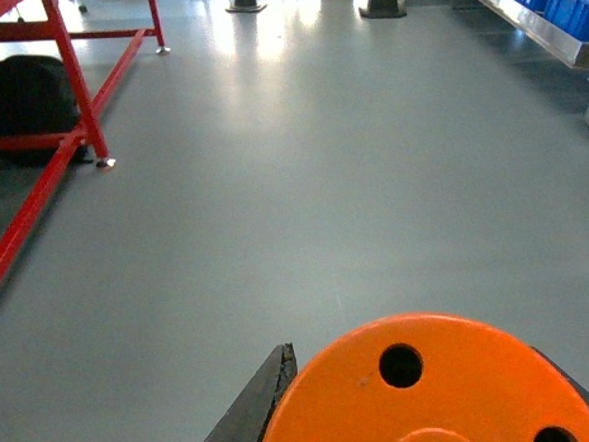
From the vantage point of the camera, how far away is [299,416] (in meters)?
0.064

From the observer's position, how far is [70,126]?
2169 mm

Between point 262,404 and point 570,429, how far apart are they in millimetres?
42

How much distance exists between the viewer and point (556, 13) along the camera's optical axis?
231.8 centimetres

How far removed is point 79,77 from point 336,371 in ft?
6.972

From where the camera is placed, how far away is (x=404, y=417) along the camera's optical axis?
63 millimetres

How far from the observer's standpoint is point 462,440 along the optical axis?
61 mm

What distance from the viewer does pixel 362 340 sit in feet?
0.217

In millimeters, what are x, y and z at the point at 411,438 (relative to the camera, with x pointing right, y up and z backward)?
(15, -28, -61)

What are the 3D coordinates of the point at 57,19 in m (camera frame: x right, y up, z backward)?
(-0.794, 0.676, -1.810)

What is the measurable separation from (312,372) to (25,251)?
1927 mm

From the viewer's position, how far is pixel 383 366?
0.215 feet

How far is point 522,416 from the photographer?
0.200 feet

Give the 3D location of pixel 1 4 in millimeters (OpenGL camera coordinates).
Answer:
(-791, 586, -1474)

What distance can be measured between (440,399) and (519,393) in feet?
0.034

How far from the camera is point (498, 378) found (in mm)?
63

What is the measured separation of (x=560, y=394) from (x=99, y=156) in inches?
89.16
